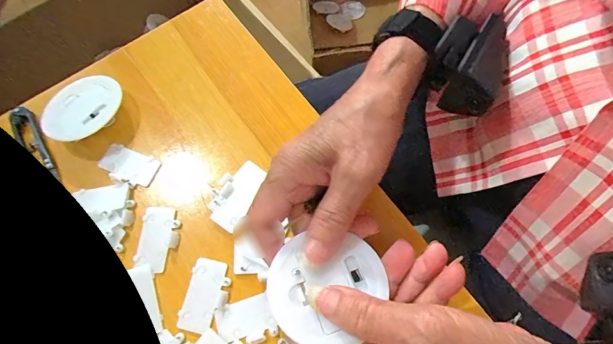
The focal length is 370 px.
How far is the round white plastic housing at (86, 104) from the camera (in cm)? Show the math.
Edges: (42, 132), (120, 85)
Physical size ≈ 7.5 cm
Apparent size = √((120 − 42)² + (132 − 85)²) = 91 px
Distance = focal length × physical size ÷ apparent size = 370 × 7.5 ÷ 91 = 30.5 cm
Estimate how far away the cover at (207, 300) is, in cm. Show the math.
Edges: (216, 260), (192, 332)
Physical size ≈ 5.2 cm
Apparent size = √((216 − 192)² + (332 − 260)²) = 76 px
Distance = focal length × physical size ÷ apparent size = 370 × 5.2 ÷ 76 = 25.3 cm
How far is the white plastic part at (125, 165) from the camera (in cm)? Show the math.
Edges: (102, 157), (154, 177)
Physical size ≈ 4.4 cm
Apparent size = √((154 − 102)² + (177 − 157)²) = 56 px
Distance = focal length × physical size ÷ apparent size = 370 × 4.4 ÷ 56 = 29.1 cm
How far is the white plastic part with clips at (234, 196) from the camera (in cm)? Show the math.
Edges: (252, 161), (218, 225)
Physical size ≈ 5.5 cm
Apparent size = √((252 − 218)² + (225 − 161)²) = 72 px
Distance = focal length × physical size ÷ apparent size = 370 × 5.5 ÷ 72 = 28.3 cm
